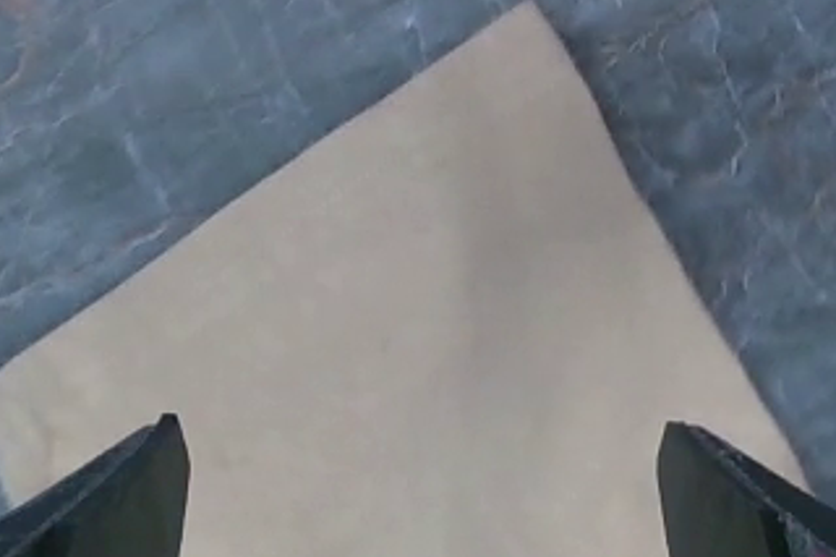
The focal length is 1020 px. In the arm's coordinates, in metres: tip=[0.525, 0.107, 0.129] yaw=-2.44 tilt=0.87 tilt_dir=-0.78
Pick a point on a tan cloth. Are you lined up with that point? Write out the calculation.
Tan cloth: at (424, 354)
Spot straight below the gripper: (473, 388)
Offset right in the image ≈ -0.012 m
Offset up in the image ≈ 0.009 m
Image right, in the arm's axes = (cos(yaw), sin(yaw)) = (cos(-2.44), sin(-2.44)) = (-0.764, -0.645)
Image up, in the arm's axes = (-sin(yaw), cos(yaw)) = (0.645, -0.764)
Move = offset right · image right + offset up · image up = -0.012 · (-0.764, -0.645) + 0.009 · (0.645, -0.764) = (0.015, 0.001) m
Target = tip + move = (0.525, 0.107) + (0.015, 0.001) = (0.540, 0.108) m
Length of the move = √(0.015² + 0.001²) = 0.015 m
Lined up (within 0.02 m)? 0.015 < 0.02, so yes
